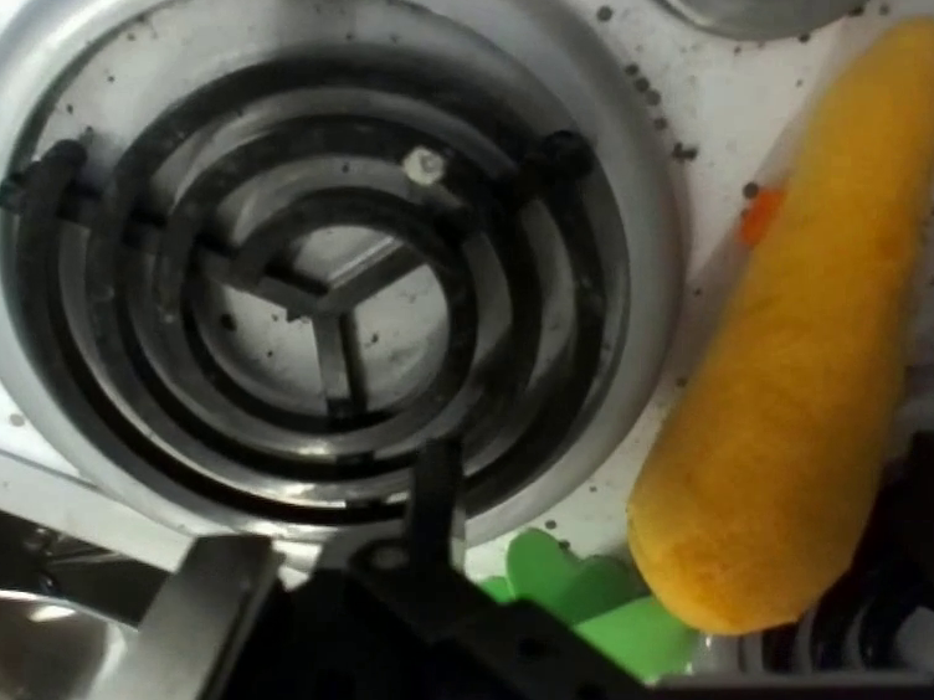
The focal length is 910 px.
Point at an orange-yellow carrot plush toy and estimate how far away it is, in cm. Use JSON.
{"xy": [796, 349], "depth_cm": 15.8}
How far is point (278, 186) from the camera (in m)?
0.165
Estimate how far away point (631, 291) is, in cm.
17.3
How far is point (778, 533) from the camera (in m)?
0.159
